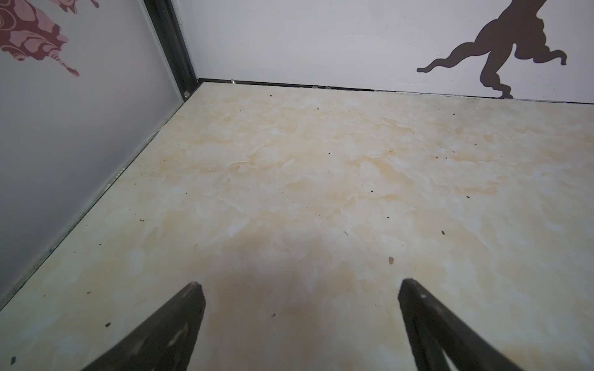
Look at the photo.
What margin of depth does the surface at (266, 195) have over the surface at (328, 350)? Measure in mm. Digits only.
86
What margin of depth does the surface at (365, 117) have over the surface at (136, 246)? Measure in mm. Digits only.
150
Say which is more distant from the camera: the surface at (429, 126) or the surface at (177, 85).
surface at (177, 85)
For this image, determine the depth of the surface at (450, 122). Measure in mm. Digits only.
332
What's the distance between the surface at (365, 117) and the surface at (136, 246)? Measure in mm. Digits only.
331
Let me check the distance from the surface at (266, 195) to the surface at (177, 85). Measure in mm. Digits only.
326
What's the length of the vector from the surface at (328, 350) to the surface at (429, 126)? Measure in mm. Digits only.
314
